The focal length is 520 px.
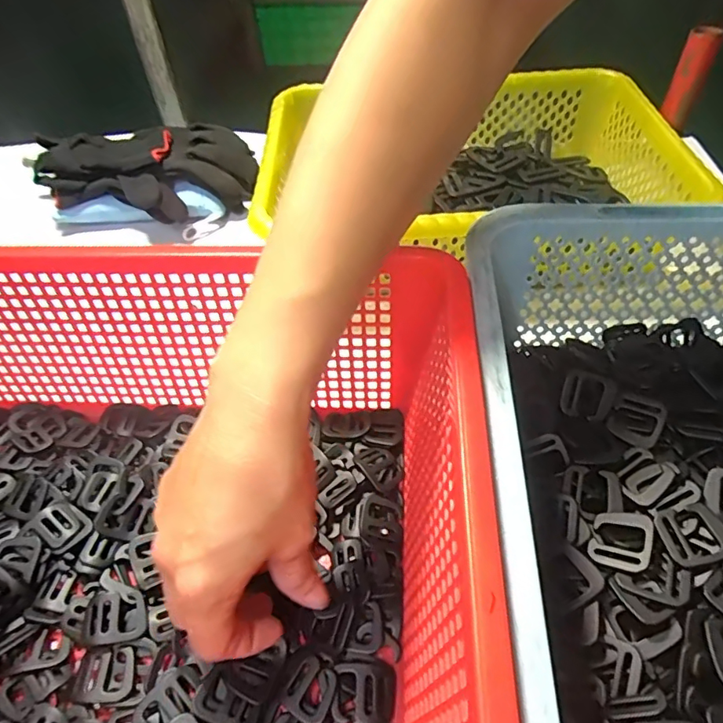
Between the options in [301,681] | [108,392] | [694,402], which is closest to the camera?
[301,681]

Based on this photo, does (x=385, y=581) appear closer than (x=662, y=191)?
Yes

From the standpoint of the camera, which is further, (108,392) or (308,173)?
(108,392)

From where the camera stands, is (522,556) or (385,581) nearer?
(522,556)

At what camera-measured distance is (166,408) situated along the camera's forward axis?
0.376 metres

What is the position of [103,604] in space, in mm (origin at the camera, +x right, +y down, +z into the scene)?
(-140, 132, 286)

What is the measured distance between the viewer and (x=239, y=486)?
204mm

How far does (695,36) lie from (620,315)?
1.143 ft

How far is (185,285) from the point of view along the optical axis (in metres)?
0.310

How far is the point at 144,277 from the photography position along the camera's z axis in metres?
0.306

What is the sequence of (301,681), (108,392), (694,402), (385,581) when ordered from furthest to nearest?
(108,392)
(694,402)
(385,581)
(301,681)

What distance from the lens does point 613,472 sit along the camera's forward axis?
0.966 feet

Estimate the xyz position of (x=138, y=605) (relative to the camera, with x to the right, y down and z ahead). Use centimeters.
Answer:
(-12.1, 13.2, 28.6)

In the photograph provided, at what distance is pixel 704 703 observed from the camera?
0.725 feet

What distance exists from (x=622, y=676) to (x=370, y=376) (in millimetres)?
207

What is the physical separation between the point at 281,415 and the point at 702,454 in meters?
0.249

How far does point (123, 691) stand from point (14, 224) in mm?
572

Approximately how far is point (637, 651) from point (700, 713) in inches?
1.18

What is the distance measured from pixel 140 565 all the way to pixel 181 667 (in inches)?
2.46

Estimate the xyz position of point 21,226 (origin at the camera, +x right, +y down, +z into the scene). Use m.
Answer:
(-0.404, -0.160, 0.624)

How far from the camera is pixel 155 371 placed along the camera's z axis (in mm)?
355

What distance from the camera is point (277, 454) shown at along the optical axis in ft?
0.675

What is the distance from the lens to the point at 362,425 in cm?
35.3
